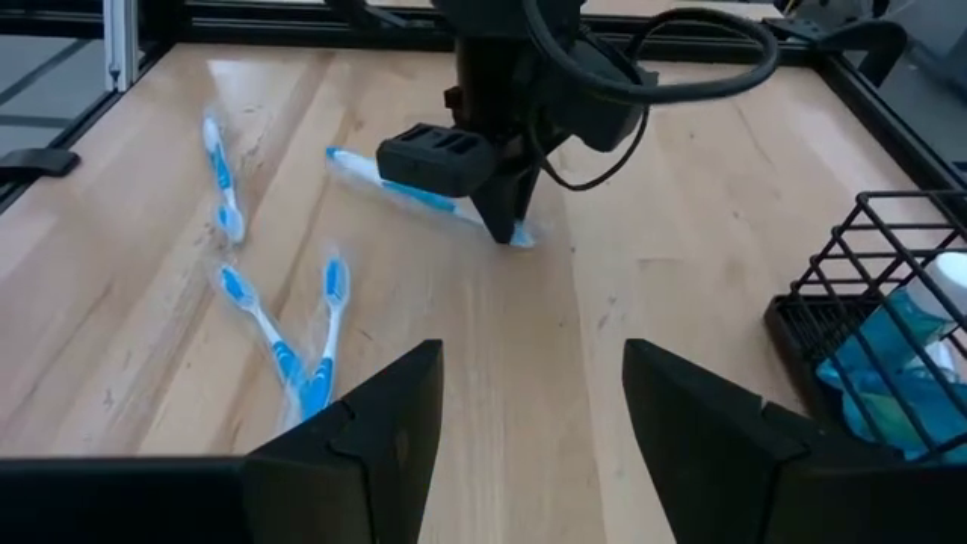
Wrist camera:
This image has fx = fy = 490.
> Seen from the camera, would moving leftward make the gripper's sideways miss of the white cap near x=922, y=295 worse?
Yes.
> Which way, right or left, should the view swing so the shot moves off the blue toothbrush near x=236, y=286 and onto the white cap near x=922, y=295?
Right.
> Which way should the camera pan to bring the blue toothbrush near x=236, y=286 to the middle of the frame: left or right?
Left.
